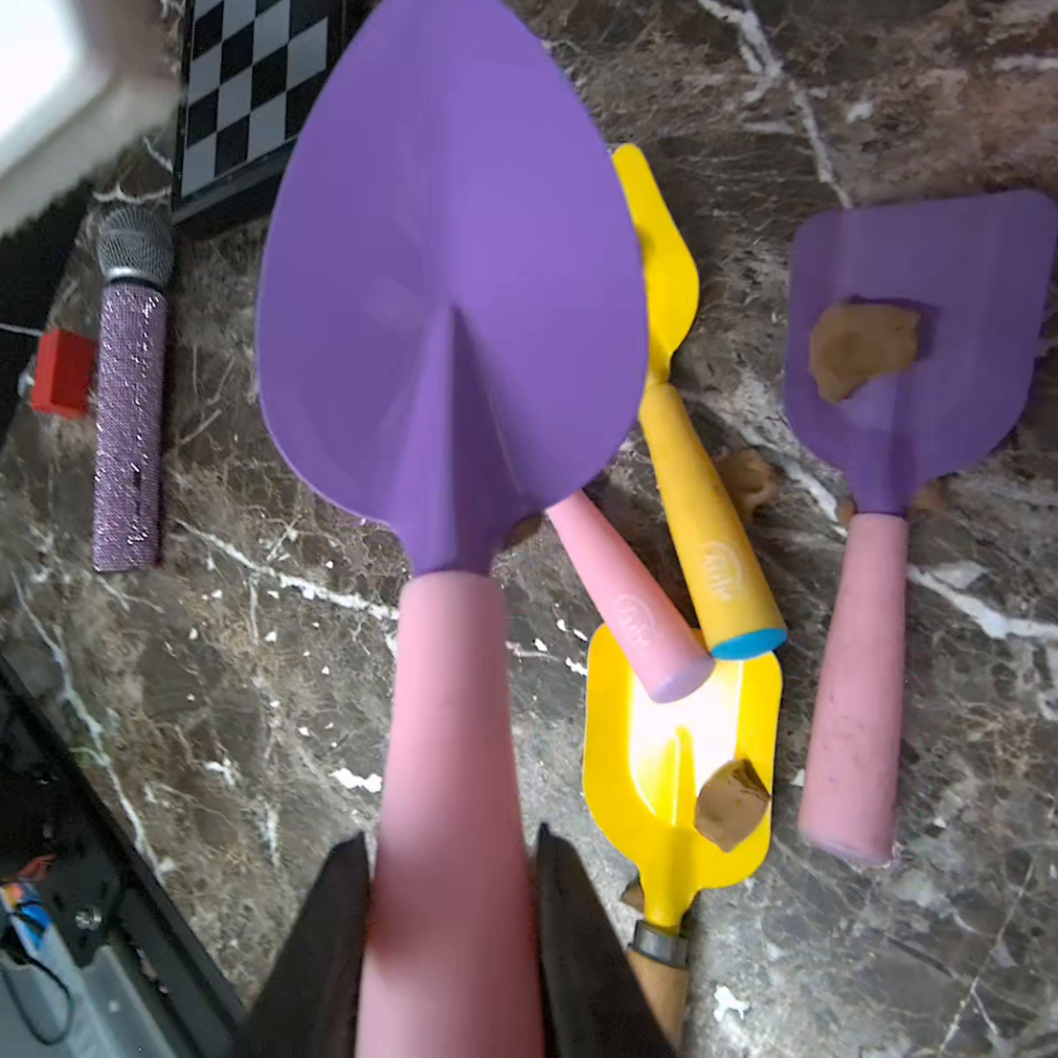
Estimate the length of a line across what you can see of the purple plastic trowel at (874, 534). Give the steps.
Actual span ≈ 19.8 cm
Opposite edges: (821, 847), (931, 202)
Span in the image = √((931 − 821)² + (847 − 202)²) = 654 px
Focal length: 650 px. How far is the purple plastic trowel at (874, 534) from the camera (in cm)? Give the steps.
Depth = focal length × actual span / span in the image = 650 × 19.8 / 654 = 19.7 cm
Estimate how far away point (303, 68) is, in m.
0.386
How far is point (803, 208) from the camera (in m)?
0.256
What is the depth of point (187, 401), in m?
0.447
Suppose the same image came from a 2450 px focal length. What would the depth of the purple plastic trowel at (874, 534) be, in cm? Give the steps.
Depth = focal length × actual span / span in the image = 2450 × 19.8 / 654 = 74.2 cm
